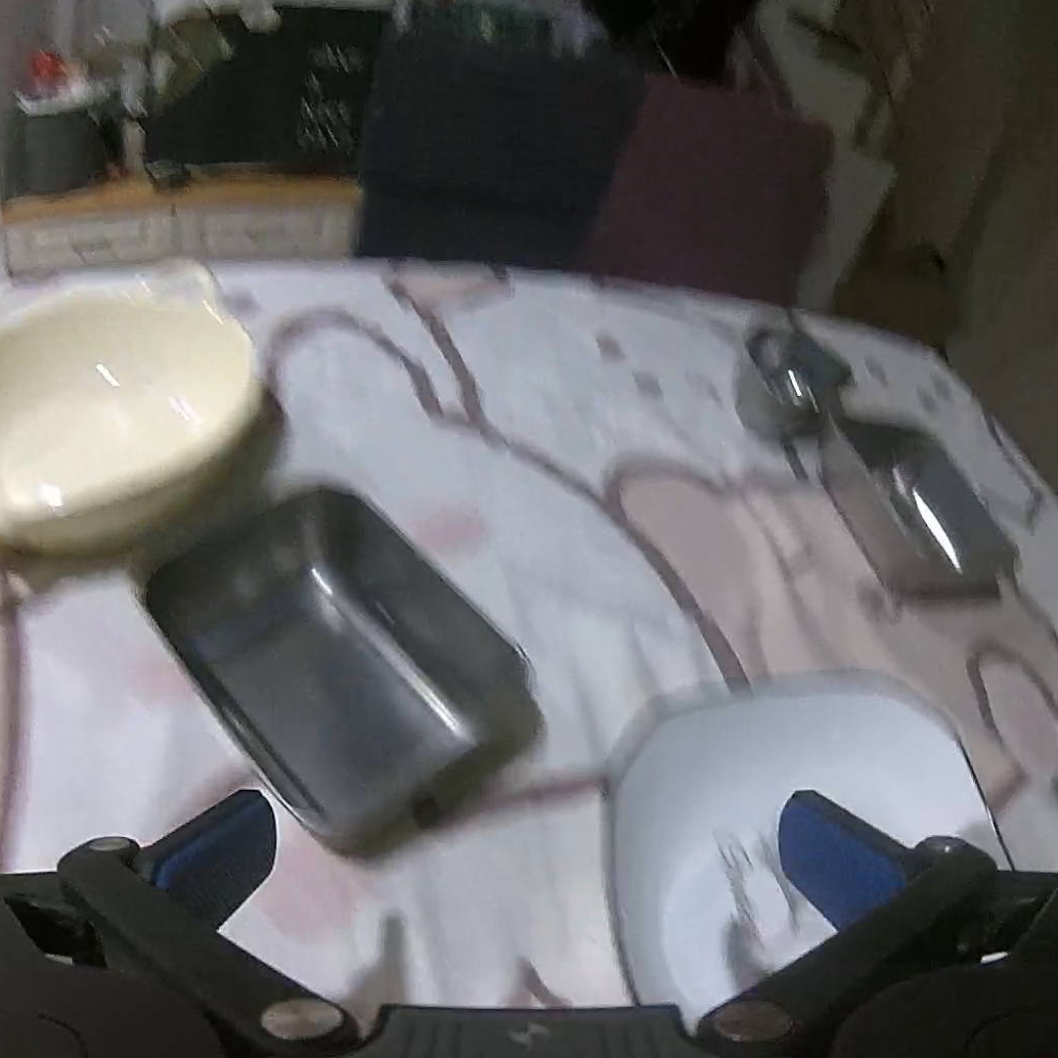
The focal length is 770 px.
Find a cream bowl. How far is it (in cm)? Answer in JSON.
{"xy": [90, 416], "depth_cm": 37.1}
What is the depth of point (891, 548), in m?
0.414
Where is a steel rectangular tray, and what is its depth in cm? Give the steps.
Location: (336, 652)
Endpoints: (244, 524), (459, 802)
Span in the image = sqrt((459 - 244)^2 + (802 - 524)^2) = 351 px
Physical span: about 14.4 cm
Distance = focal length * physical span / span in the image = 770 * 14.4 / 351 = 31.6 cm
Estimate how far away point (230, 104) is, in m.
1.539
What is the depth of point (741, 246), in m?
1.932
